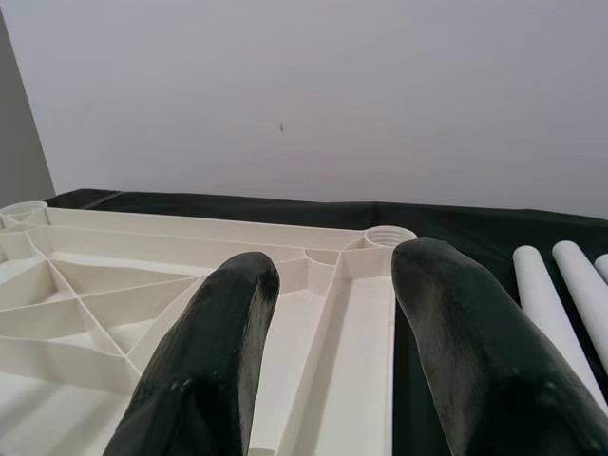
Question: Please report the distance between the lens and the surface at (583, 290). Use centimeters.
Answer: 33

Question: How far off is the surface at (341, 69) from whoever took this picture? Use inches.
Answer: 21

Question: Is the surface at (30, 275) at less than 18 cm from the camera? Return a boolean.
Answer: False

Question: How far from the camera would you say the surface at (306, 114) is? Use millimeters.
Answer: 584

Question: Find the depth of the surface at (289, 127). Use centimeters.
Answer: 60

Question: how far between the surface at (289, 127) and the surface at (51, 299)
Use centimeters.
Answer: 40

